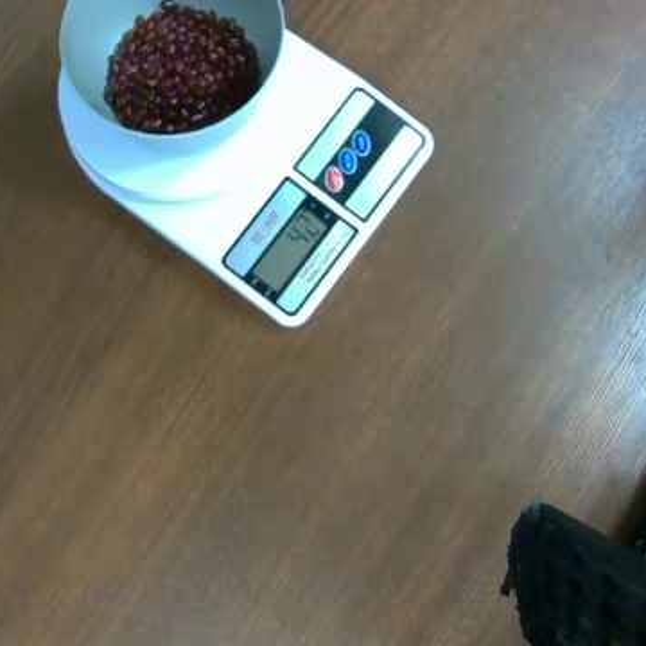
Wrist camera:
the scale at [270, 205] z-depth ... 35.5 cm.
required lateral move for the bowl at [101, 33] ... Left.
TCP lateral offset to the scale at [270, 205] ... Right: 1.3 cm.
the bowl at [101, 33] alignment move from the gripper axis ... Left: 8.6 cm, then up: 7.6 cm.
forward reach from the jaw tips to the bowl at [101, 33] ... 30.8 cm.
